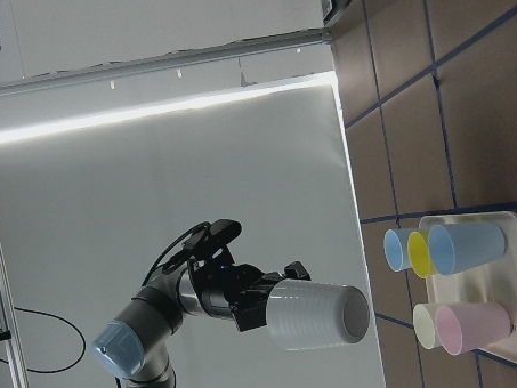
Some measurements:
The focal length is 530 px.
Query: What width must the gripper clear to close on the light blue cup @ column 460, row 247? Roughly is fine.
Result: 7 centimetres
